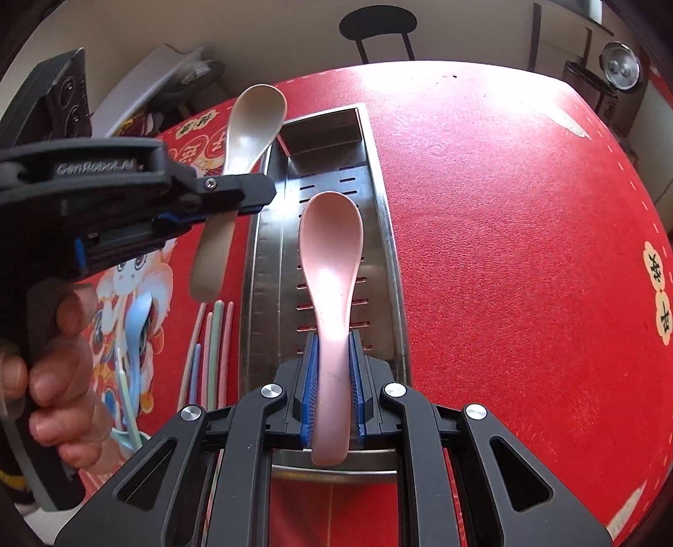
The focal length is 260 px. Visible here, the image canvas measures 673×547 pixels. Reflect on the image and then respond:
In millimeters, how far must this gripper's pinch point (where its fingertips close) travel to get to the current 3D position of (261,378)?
56

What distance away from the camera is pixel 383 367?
92 millimetres

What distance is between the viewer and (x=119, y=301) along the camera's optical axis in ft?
0.831

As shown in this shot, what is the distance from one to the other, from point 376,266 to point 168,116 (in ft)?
3.425

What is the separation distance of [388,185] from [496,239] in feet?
0.328

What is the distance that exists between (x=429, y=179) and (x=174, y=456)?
23.9 cm

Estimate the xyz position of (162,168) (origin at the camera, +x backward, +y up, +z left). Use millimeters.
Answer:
(-67, 37, 55)

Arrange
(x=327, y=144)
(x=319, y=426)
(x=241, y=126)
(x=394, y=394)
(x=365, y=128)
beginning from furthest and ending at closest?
(x=327, y=144), (x=365, y=128), (x=241, y=126), (x=319, y=426), (x=394, y=394)

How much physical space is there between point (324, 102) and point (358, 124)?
0.111m

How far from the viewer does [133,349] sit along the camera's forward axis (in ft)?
0.674

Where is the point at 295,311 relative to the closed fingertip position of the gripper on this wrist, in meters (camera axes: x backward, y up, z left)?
(-0.058, 0.013, 0.027)

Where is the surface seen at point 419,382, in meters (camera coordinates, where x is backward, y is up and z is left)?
(-0.150, -0.065, -0.056)

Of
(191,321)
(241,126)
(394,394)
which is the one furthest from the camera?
(191,321)

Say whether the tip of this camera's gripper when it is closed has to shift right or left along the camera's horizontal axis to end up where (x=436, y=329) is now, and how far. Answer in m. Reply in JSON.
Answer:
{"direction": "right", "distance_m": 0.068}

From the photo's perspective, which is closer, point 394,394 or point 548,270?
point 394,394

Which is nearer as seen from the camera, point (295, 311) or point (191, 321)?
point (295, 311)

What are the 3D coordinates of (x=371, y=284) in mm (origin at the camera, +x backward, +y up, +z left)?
(-180, -3, -28)

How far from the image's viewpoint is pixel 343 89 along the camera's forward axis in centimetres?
28.6

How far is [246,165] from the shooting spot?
132 mm

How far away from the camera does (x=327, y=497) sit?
0.435 feet

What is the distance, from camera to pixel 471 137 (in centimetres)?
20.8

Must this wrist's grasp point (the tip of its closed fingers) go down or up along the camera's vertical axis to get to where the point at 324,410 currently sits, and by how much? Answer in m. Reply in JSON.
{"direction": "down", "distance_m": 0.020}

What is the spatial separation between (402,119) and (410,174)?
89 mm

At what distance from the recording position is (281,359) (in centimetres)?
17.6

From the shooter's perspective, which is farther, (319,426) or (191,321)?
(191,321)

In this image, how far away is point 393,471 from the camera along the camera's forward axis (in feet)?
0.331

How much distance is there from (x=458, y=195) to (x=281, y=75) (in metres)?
1.096
